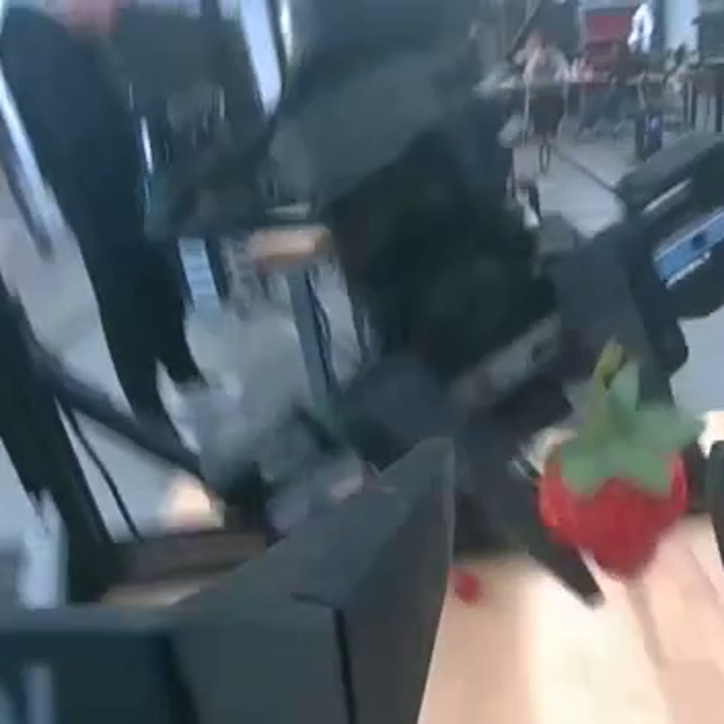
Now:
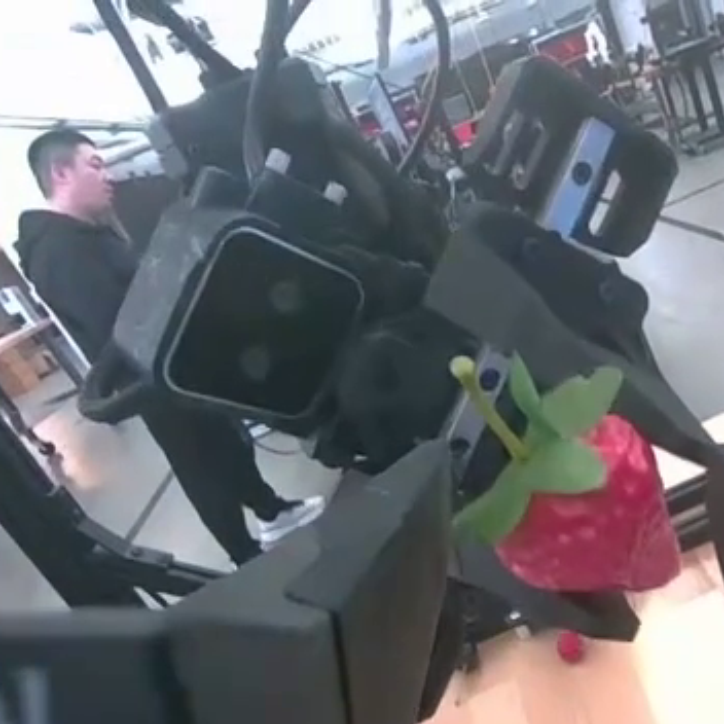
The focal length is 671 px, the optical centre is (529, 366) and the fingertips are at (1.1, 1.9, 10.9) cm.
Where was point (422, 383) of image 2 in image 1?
[488, 318]
